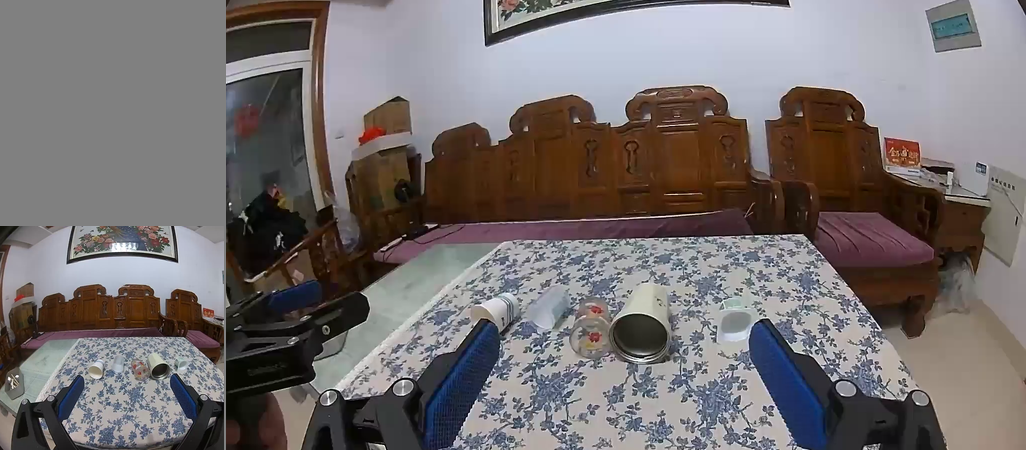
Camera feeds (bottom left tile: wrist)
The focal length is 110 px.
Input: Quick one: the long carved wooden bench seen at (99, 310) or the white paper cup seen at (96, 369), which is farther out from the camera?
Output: the long carved wooden bench
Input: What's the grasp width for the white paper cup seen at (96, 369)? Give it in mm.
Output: 67 millimetres
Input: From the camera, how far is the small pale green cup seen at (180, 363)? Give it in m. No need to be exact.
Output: 0.51 metres
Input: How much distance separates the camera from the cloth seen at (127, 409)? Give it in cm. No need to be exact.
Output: 33 centimetres
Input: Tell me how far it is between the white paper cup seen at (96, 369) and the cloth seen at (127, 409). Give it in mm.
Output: 224 millimetres
